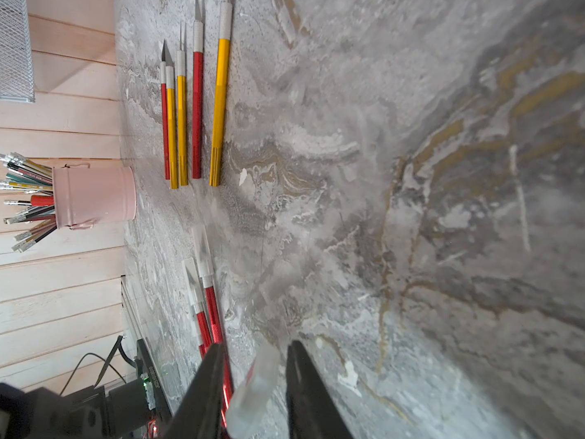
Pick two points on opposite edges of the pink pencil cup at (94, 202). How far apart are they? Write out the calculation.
True size ≈ 8.7 cm
Edges: (93, 167), (96, 223)
Size in pixels = √((96 − 93)² + (223 − 167)²) = 56 px
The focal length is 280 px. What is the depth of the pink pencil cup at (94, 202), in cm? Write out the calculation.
Distance from the camera = focal length × true size ÷ size in pixels = 280 × 8.7 ÷ 56 = 43.5 cm
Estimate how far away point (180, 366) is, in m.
0.35
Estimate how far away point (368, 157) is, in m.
0.11
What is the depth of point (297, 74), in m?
0.14
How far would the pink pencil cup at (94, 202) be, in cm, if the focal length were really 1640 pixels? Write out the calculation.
Distance from the camera = focal length × true size ÷ size in pixels = 1640 × 8.7 ÷ 56 = 254.8 cm
